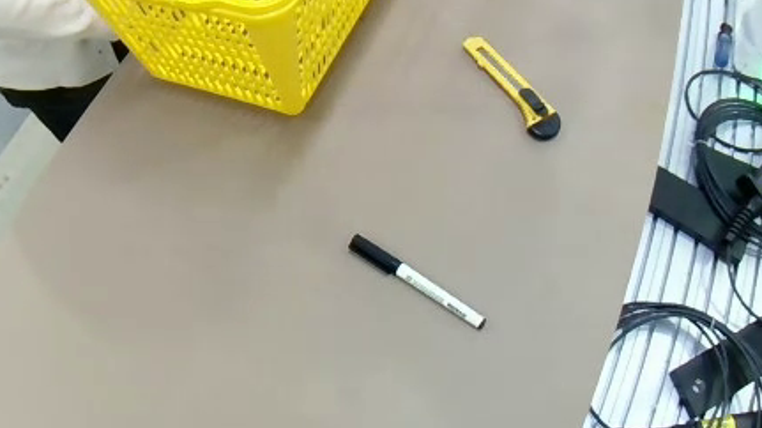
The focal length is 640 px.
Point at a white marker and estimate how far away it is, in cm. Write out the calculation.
Pixel: (363, 246)
Opposite edges: (352, 240), (483, 325)
Apparent size = sqrt((483 - 352)^2 + (325 - 240)^2) = 156 px
Actual size ≈ 13.5 cm
Depth = focal length * actual size / apparent size = 640 * 13.5 / 156 = 55.4 cm
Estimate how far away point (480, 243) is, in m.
0.554
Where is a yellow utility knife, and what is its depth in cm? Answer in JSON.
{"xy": [543, 122], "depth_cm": 57.9}
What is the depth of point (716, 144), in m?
0.707
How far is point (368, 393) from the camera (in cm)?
51.8
